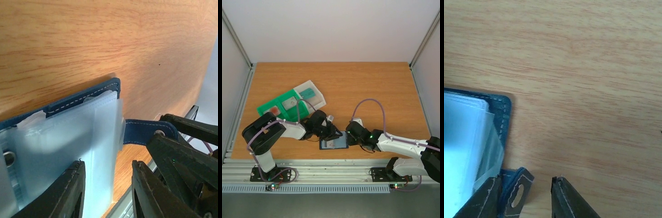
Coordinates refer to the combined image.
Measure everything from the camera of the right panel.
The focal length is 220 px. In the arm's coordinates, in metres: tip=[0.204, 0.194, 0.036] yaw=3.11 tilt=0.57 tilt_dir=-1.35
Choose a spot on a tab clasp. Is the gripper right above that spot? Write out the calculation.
Tab clasp: pixel (516, 193)
Where the gripper would land: (534, 177)
Gap right in the image ~ -0.007 m
Gap up in the image ~ -0.005 m
Image right, in the arm's axes = (cos(yaw), sin(yaw)) = (cos(3.11), sin(3.11)) = (-1.000, 0.032)
Image up, in the arm's axes = (-sin(yaw), cos(yaw)) = (-0.032, -1.000)
Move = gap right * image right + gap up * image up = -0.007 * (-1.000, 0.032) + (-0.005) * (-0.032, -1.000) = (0.007, 0.005) m
New position = tip + move = (0.204, 0.194) + (0.007, 0.005) = (0.211, 0.199) m
Length of the move = sqrt(0.007**2 + 0.005**2) = 0.009 m
Lined up (within 0.02 m)? 0.009 < 0.02, so yes
